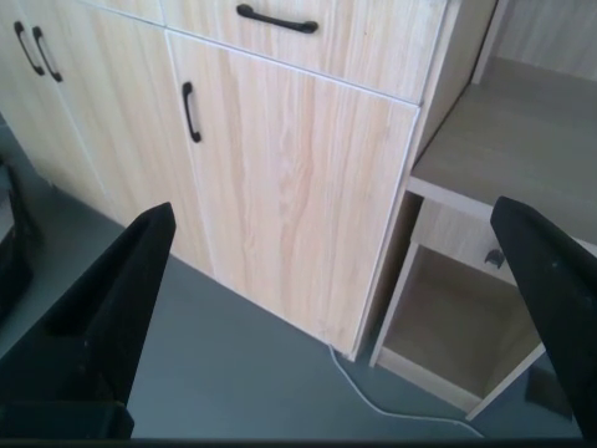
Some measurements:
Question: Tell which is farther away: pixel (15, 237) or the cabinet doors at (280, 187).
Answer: pixel (15, 237)

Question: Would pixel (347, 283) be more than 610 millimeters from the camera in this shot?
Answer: yes

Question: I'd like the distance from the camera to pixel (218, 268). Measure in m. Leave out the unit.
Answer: 1.019

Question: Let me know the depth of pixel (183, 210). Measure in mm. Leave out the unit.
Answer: 928

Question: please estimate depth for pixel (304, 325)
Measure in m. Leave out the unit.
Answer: 0.984

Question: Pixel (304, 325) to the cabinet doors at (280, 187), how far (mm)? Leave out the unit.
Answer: 411

